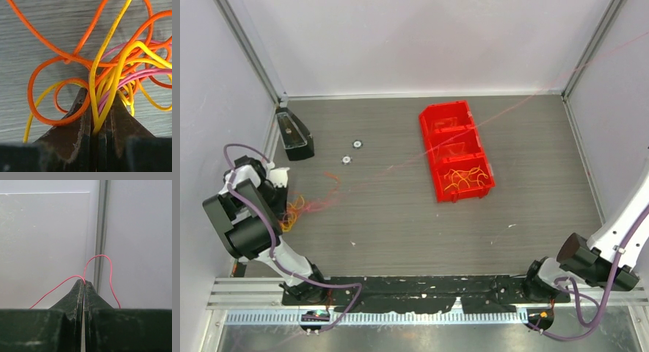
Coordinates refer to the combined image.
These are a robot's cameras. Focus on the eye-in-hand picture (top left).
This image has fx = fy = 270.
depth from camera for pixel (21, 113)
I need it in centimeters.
Maybe 17.1 cm.
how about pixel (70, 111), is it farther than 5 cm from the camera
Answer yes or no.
Yes.
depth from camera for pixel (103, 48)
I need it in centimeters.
The depth is 11.1 cm.
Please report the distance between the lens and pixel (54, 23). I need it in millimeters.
About 122 mm from the camera.
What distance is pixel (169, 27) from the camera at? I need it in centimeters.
12.8 cm or so.
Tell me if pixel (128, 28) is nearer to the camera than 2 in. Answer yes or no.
No.
